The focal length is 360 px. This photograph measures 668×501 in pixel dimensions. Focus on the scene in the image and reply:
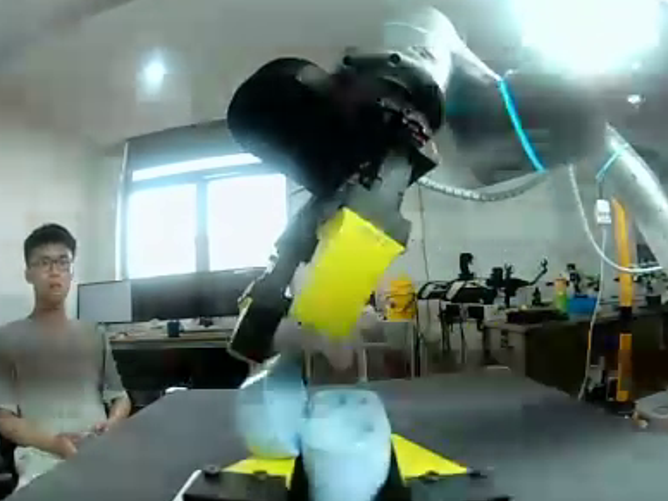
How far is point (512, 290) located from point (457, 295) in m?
0.323

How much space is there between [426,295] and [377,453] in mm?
2100

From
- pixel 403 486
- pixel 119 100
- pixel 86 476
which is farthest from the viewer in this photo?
pixel 119 100

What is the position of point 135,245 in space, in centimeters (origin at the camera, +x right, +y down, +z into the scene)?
(-175.4, -9.7, 287.0)

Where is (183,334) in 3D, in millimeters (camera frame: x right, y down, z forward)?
(-966, 513, 2125)

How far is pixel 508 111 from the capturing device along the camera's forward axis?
0.886ft

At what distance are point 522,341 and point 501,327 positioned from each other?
184mm

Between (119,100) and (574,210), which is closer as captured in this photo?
(119,100)

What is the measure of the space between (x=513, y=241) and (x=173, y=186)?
116.44 inches

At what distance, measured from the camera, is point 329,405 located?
111 mm

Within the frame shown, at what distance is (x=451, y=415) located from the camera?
427 mm

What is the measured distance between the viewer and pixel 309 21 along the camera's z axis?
2023mm

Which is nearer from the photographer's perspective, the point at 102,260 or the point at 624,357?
the point at 624,357

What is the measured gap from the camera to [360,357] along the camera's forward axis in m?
1.351

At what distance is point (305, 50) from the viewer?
229.0cm

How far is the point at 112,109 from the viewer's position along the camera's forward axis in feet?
7.970

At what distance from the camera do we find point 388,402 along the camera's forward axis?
20.60 inches

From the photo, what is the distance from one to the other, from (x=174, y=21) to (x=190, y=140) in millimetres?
1250

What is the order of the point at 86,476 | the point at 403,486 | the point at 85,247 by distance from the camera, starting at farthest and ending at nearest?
the point at 85,247 > the point at 86,476 > the point at 403,486

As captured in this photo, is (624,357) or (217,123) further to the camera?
(217,123)

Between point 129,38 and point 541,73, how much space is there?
2554mm

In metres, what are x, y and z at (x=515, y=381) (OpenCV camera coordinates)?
(0.324, 0.224, 0.554)

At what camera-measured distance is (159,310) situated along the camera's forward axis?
236.6cm
